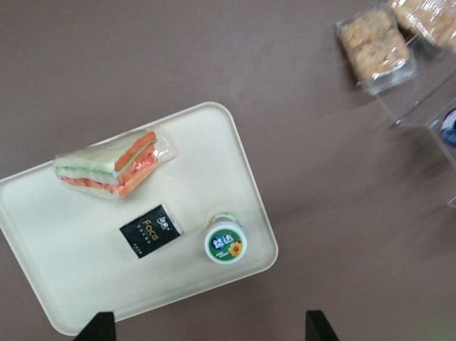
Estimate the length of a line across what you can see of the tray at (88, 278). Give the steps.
Actual span ≈ 38.7 cm
Opposite edges: (19, 264), (255, 179)
Span in the image = √((255 − 19)² + (264 − 179)²) = 251 px
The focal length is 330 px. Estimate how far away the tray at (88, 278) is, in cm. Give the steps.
Depth = focal length × actual span / span in the image = 330 × 38.7 / 251 = 50.9 cm
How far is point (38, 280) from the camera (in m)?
0.51
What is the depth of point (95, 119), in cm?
46.4
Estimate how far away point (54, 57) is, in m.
0.45
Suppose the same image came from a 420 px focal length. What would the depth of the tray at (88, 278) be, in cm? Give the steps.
Depth = focal length × actual span / span in the image = 420 × 38.7 / 251 = 64.8 cm
